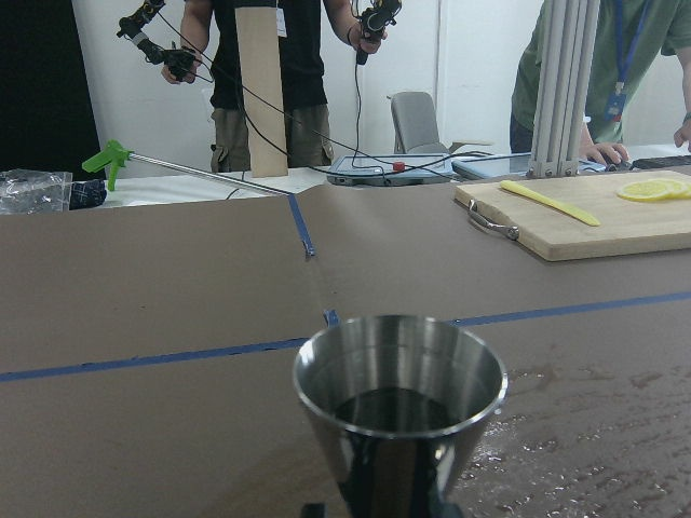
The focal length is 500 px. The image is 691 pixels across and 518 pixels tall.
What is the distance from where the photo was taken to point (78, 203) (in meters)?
1.046

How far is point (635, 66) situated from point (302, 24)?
3.288 ft

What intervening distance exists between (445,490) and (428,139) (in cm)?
235.0

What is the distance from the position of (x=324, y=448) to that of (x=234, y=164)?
1.619m

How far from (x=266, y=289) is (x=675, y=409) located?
0.978 ft

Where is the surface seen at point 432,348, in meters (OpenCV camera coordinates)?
(0.024, 0.024, 0.138)

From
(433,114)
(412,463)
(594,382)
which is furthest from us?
(433,114)

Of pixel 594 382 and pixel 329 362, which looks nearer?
pixel 329 362

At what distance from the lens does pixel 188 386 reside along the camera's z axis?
0.306m

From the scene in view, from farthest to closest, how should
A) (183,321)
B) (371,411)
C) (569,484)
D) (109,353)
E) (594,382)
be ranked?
(183,321)
(109,353)
(594,382)
(569,484)
(371,411)

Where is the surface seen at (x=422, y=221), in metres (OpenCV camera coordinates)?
(0.089, -0.047, 0.586)

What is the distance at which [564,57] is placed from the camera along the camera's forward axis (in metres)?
0.686

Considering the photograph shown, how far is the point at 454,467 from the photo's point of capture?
118 millimetres

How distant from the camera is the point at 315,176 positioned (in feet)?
4.243

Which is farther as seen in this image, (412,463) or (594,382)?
(594,382)

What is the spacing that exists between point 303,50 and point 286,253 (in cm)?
129.5

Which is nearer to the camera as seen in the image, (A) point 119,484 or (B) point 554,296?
(A) point 119,484

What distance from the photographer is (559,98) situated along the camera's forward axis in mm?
705

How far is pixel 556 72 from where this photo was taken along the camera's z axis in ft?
2.275

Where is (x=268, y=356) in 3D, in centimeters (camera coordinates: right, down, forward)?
(-5.1, 6.3, 33.3)

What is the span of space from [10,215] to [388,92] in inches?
85.34

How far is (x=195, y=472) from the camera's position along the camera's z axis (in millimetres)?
242

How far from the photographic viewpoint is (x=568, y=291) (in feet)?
1.336
